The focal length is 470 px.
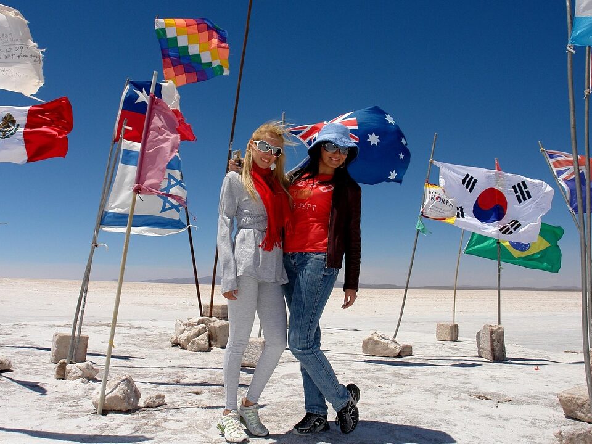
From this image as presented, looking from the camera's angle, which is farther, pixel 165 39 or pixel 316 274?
pixel 165 39

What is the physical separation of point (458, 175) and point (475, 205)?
0.63 metres

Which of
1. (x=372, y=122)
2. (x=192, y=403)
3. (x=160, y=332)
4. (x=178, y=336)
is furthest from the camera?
(x=160, y=332)

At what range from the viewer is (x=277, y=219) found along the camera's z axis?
3267mm

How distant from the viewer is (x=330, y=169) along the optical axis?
359 centimetres

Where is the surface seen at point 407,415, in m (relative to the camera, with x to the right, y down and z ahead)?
(0.95, 1.65, 4.04)

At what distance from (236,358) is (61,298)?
23.7 m

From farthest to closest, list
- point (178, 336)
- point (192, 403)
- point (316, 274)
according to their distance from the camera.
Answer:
point (178, 336), point (192, 403), point (316, 274)

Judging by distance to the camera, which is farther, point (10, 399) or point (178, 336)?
point (178, 336)

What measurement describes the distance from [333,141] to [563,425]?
2832mm

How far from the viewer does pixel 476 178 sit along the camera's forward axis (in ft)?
28.8

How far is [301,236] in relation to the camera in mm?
3331

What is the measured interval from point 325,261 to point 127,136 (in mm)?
4103

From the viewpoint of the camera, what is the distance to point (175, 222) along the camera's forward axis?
22.6 feet

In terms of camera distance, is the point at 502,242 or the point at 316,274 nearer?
the point at 316,274

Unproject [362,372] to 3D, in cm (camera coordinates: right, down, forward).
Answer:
(84, 189, 594)

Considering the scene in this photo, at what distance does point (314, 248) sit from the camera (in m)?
3.27

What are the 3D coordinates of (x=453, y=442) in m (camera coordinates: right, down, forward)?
(1.11, 1.55, 3.35)

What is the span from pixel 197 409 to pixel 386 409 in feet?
5.47

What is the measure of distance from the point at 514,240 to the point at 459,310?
53.3 feet

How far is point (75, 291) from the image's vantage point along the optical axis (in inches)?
1302

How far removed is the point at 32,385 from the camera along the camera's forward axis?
475 cm

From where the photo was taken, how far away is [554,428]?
12.6 ft
